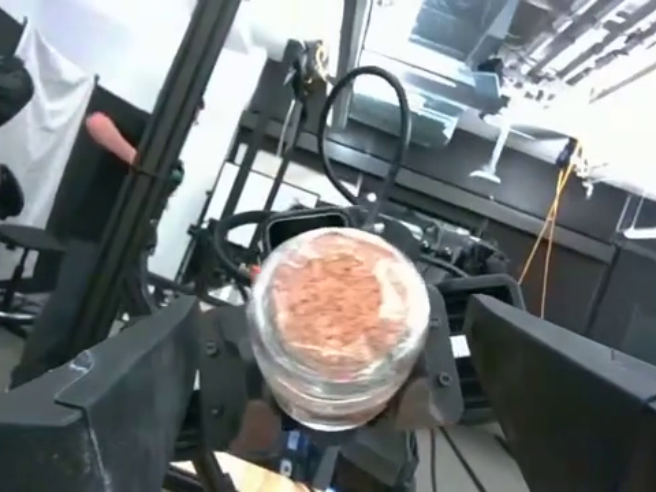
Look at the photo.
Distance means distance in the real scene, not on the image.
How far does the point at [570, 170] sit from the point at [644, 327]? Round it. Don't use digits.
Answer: one hundred forty-nine centimetres
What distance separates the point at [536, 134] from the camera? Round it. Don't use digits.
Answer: four hundred nine centimetres
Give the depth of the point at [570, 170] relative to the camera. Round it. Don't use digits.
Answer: four hundred nineteen centimetres
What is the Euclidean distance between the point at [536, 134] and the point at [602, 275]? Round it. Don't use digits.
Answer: one hundred forty-three centimetres
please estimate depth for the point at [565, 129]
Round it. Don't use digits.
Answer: three hundred eighty-eight centimetres
